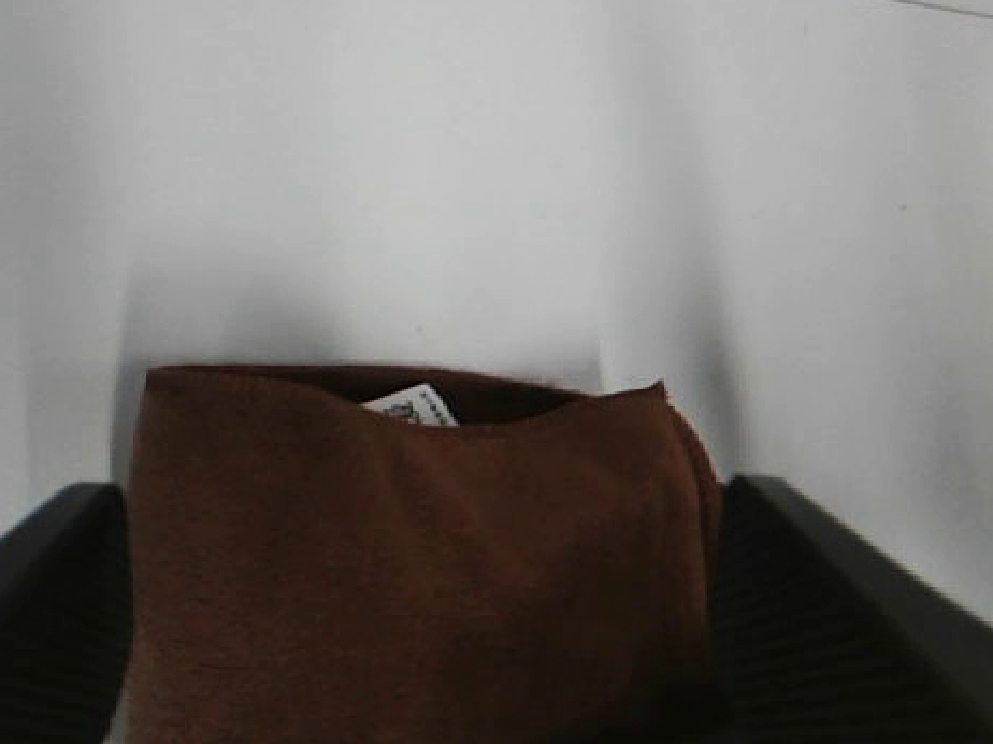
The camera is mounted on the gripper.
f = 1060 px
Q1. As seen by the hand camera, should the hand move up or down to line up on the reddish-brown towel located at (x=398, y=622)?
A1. Down.

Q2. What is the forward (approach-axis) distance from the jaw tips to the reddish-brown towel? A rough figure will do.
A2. 9 centimeters.

